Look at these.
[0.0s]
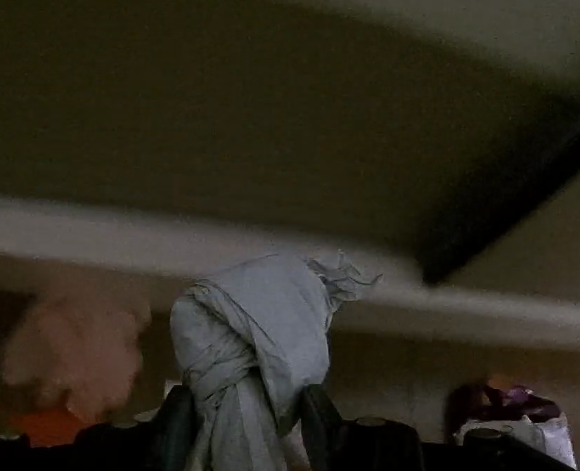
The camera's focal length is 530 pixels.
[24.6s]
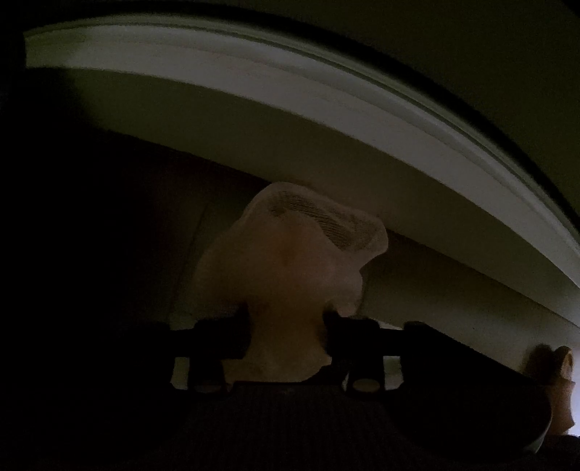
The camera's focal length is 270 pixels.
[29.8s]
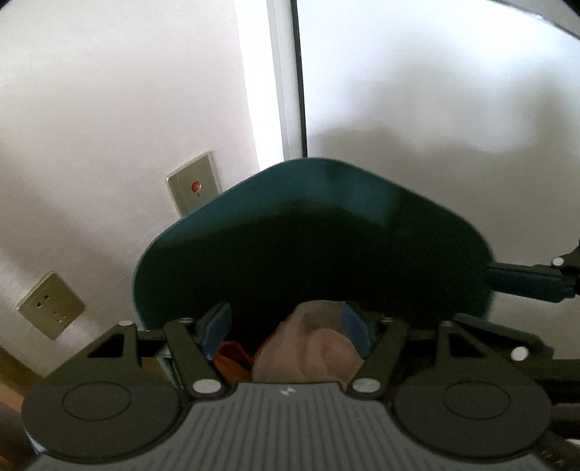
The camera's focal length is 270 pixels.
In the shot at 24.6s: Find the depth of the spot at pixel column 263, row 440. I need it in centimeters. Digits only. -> 4.5
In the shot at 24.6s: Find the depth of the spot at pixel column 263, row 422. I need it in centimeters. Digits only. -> 5.0
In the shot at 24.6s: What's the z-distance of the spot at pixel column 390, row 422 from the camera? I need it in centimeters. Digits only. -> 4.8
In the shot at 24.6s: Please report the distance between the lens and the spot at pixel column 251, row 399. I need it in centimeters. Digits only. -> 5.8
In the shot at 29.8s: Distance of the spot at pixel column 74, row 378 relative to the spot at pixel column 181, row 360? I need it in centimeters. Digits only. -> 3.5
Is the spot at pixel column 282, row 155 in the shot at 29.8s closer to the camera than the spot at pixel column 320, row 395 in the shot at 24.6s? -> no
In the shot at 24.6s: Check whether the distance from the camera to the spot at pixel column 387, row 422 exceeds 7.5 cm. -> no
